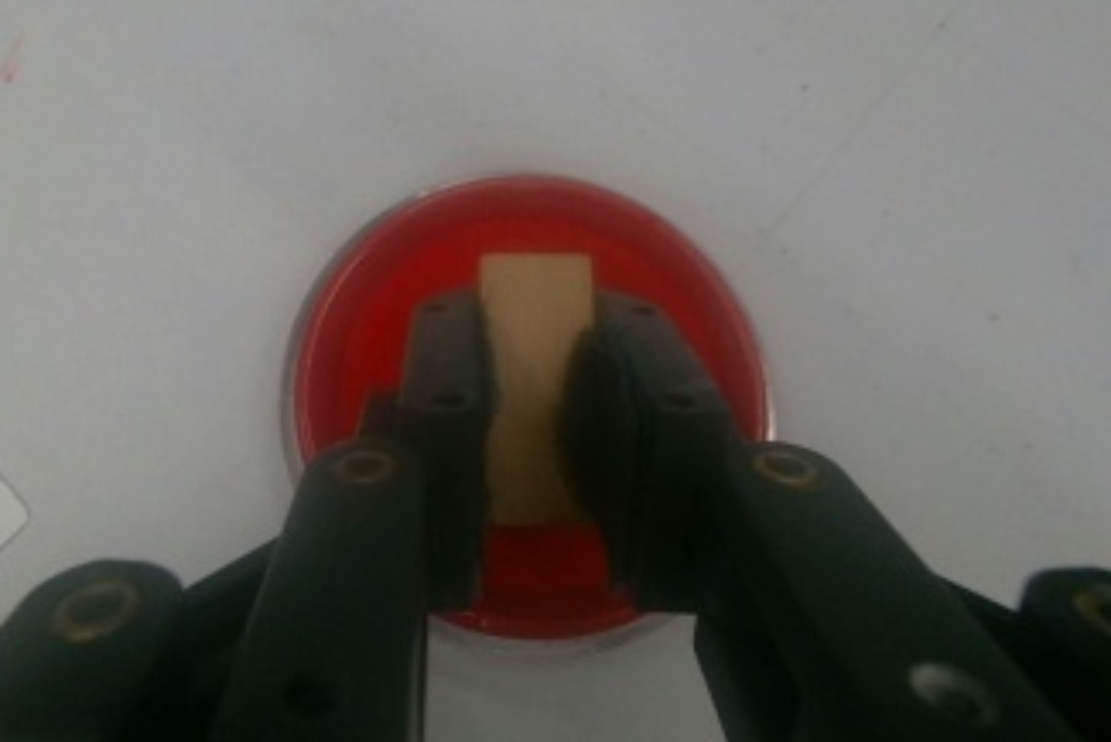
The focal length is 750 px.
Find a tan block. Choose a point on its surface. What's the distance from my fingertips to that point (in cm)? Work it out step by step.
Where the fingertips would meet: pixel (529, 374), depth ≈ 11.2 cm
Tan block: pixel (534, 367), depth ≈ 9.4 cm
Forward = object depth - fingertip depth = 9.4 - 11.2 = -1.8 cm
Right of the fingertips ≈ -0.1 cm
Down from the fingertips ≈ -0.2 cm
Total distance = √(forward² + right² + down²) = √((-1.8)² + (-0.1)² + (-0.2)²) = 1.8 cm
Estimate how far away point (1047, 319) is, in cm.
14.4
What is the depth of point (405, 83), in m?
0.153
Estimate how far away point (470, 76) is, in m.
0.155
